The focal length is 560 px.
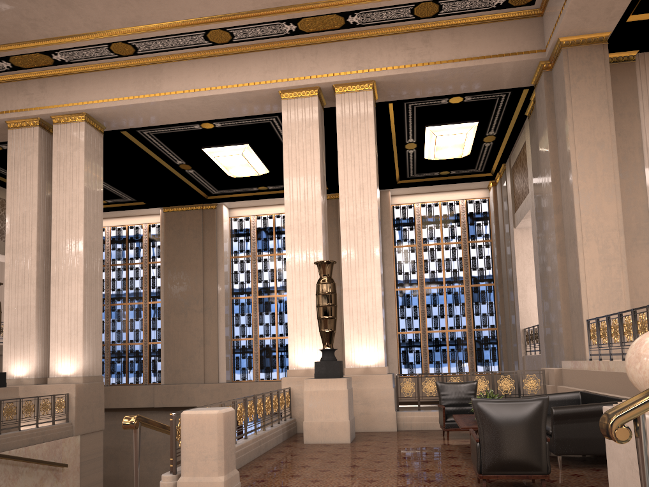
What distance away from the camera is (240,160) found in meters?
14.4

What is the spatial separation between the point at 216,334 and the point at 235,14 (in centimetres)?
987

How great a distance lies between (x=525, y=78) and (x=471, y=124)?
88.4 inches

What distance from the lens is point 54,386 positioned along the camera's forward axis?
10.3 metres

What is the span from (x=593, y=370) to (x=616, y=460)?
13.5 feet

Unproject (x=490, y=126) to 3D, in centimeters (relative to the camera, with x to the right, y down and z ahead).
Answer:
(384, -268, 1341)

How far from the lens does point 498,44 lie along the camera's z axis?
1041 cm

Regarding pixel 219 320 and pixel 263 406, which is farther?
pixel 219 320

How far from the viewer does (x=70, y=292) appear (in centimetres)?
1097

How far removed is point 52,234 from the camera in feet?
37.0

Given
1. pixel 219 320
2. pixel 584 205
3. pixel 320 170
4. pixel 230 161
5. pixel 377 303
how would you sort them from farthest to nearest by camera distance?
pixel 219 320
pixel 230 161
pixel 320 170
pixel 377 303
pixel 584 205

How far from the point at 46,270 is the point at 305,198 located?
18.3 feet

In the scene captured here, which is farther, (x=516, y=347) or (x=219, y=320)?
(x=219, y=320)

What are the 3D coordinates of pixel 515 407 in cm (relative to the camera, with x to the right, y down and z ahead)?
(165, 140, 470)

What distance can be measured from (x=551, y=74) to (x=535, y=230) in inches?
126

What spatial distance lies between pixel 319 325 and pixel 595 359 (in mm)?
4295

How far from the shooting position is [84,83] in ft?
38.2

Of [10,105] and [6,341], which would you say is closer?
[6,341]

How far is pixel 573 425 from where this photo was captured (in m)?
5.65

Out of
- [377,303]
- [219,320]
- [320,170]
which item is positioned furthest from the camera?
[219,320]

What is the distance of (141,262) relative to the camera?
18848mm

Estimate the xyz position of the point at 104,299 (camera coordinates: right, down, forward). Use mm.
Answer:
(-7371, 1862, 18786)

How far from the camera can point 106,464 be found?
1729 centimetres
